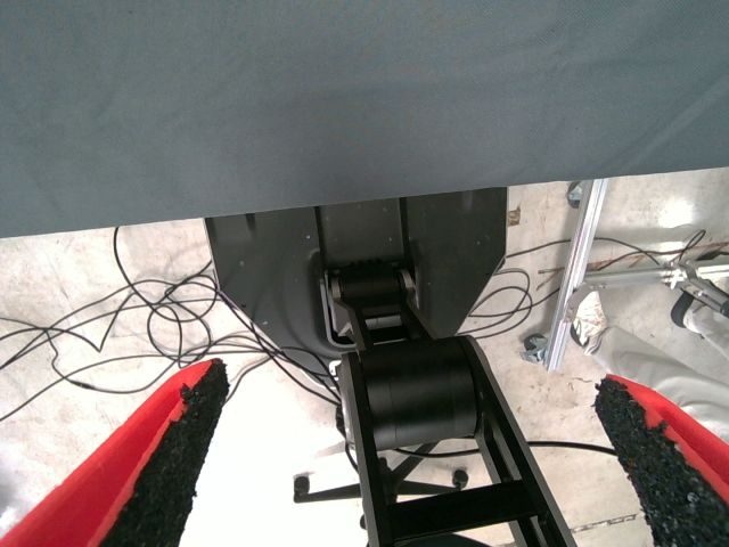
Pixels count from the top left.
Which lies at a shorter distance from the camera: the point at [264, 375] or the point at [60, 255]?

the point at [60, 255]

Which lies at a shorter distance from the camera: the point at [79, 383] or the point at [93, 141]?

the point at [93, 141]

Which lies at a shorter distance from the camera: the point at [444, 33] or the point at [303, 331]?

the point at [444, 33]

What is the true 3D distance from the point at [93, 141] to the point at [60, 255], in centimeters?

108.8 cm

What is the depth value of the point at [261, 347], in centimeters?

129.9 cm

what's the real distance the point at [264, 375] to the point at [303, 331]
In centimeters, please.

44.7 cm

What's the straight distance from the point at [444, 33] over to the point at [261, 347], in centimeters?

118.7 cm

